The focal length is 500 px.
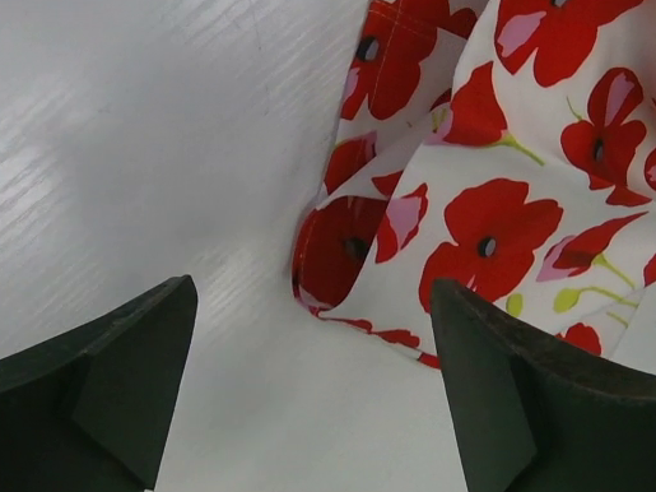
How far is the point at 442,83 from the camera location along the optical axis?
8.21 inches

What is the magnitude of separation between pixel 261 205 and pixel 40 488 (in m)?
0.14

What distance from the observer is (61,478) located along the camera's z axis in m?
0.08

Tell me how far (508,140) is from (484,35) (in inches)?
1.43

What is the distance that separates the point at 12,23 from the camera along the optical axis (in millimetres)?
156

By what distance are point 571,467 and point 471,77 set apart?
12.4 cm

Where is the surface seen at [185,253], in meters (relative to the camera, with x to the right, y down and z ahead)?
(-0.056, 0.003, 0.196)

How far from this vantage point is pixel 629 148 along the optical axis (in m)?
0.19

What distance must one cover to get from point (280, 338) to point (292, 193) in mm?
65

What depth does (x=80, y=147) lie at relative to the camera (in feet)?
0.57

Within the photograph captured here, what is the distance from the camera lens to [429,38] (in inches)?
7.95

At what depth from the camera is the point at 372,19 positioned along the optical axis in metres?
0.20

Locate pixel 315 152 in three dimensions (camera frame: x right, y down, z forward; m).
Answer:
(-0.005, -0.039, 0.204)

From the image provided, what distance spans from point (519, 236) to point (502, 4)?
0.297 feet

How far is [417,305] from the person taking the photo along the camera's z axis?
19.6cm

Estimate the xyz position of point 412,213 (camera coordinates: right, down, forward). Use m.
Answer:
(0.030, -0.012, 0.177)

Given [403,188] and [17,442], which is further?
[403,188]

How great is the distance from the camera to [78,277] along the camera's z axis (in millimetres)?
185

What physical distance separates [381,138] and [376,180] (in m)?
0.02

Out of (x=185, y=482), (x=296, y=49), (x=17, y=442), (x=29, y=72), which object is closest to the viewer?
(x=17, y=442)

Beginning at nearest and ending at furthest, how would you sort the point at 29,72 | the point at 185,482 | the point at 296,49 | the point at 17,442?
the point at 17,442, the point at 29,72, the point at 296,49, the point at 185,482

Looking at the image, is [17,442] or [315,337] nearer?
[17,442]
